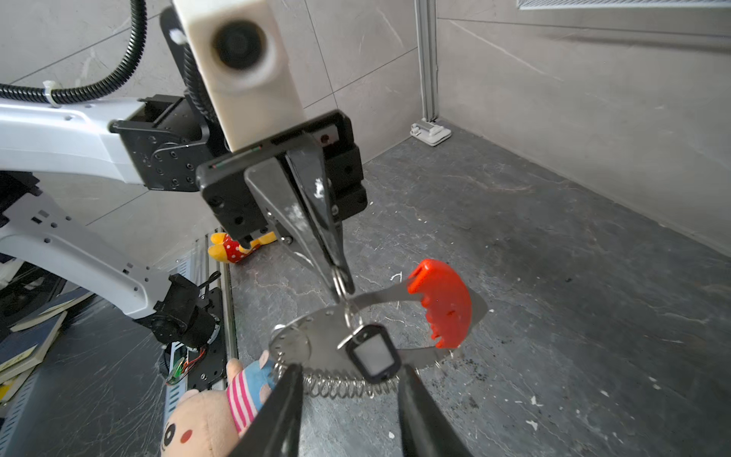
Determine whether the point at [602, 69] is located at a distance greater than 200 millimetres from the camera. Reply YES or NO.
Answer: YES
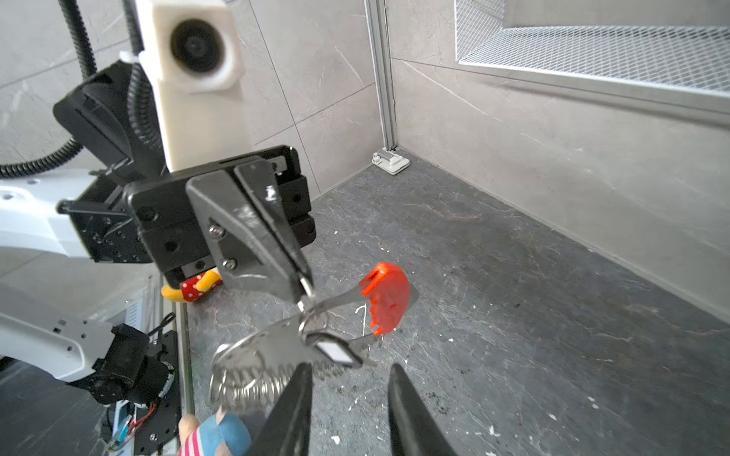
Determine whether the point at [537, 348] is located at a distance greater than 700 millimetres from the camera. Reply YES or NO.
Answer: NO
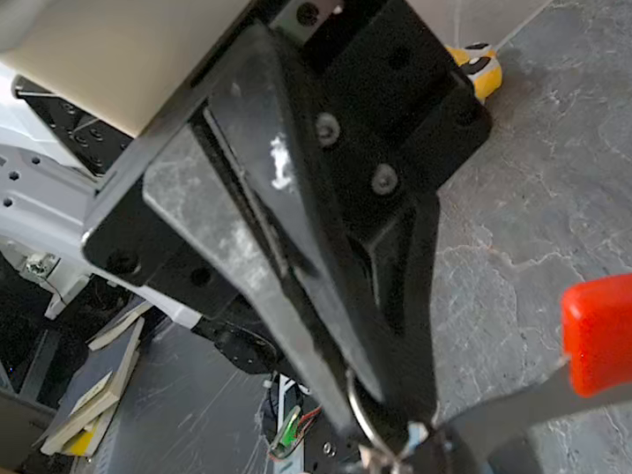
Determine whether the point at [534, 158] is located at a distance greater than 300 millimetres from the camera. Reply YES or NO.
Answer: YES
